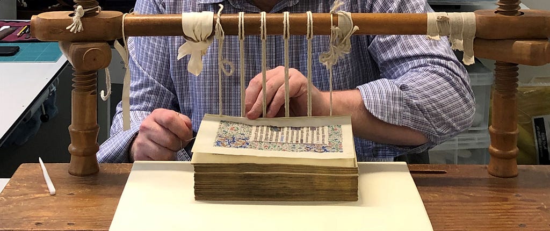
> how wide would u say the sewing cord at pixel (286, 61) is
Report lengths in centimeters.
approx. 0.4 centimeters
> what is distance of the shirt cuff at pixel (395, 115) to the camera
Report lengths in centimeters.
approx. 144.9 centimeters
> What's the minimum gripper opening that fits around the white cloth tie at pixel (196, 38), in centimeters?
approx. 3.8 centimeters
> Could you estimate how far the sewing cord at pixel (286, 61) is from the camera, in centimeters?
approx. 118.2 centimeters
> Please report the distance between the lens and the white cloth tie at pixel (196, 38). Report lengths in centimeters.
approx. 117.6 centimeters
